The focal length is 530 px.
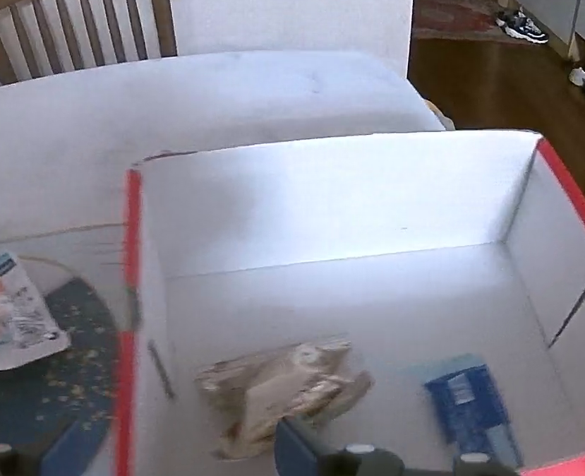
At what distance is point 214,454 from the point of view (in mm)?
282

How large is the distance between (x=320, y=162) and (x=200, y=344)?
0.139m

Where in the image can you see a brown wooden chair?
[80, 9]

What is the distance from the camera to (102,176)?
0.454m

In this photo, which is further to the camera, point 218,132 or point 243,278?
point 218,132

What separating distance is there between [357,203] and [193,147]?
0.197 meters

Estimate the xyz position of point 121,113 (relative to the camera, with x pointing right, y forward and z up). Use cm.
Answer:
(-17.5, 53.0, 13.6)

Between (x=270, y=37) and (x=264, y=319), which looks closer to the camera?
(x=264, y=319)

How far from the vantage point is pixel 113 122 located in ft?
1.702

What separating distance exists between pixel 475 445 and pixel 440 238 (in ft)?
0.532

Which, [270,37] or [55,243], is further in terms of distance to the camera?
[270,37]

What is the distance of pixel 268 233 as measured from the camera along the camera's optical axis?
14.43 inches

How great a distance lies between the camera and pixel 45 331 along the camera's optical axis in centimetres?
33.1

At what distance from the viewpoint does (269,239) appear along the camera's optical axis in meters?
0.371

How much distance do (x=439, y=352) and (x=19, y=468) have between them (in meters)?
0.301

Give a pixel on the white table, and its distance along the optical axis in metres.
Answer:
(66, 124), 0.517 metres

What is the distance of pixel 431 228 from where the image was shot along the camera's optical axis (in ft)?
1.273

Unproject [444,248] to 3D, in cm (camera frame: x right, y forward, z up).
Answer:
(11.9, 40.4, -0.5)

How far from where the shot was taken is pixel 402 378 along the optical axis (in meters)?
0.326
